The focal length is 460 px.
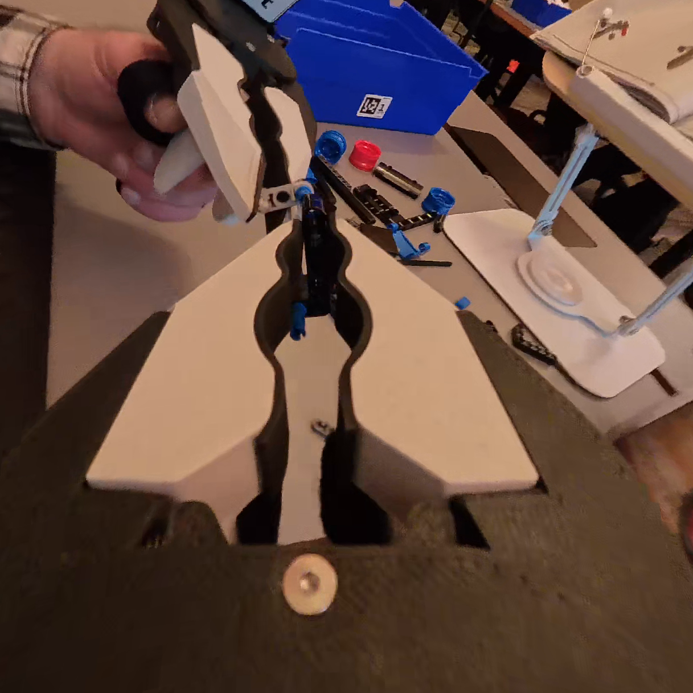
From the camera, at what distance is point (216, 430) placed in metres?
0.072

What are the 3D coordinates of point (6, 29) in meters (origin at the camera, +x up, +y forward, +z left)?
(0.174, 0.212, 0.187)

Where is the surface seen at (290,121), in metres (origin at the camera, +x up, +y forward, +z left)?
(0.110, 0.204, 0.027)

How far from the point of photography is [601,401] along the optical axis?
41.5 cm

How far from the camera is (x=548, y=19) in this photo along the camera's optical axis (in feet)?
6.290

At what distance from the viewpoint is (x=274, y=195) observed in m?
0.157

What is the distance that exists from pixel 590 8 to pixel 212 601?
56.6 centimetres

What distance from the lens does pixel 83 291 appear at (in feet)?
0.875

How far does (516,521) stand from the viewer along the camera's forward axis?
6.6 cm

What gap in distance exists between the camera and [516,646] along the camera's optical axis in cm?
5.2

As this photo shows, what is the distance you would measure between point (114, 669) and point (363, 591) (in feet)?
0.082

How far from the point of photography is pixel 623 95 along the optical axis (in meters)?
0.349

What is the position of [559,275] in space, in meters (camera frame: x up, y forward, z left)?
(0.081, 0.492, -0.221)

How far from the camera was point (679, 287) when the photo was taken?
1.290 ft
